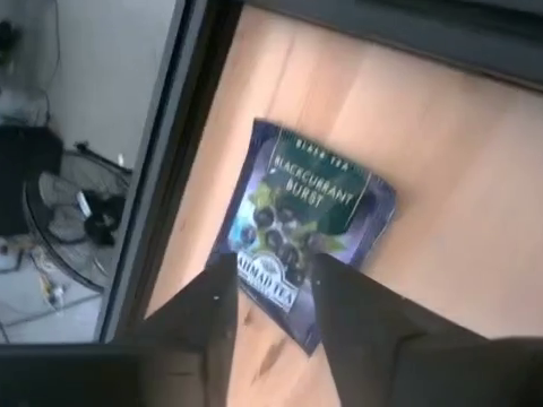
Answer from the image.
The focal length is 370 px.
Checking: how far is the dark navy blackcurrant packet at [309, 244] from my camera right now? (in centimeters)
about 14.3 centimeters
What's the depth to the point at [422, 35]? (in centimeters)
about 10.0 centimeters
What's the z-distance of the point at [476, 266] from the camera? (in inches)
about 4.5 inches
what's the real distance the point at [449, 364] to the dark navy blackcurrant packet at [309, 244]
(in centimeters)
about 9.1 centimeters
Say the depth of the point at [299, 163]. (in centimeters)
about 14.3 centimeters
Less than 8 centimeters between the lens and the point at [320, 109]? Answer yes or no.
no
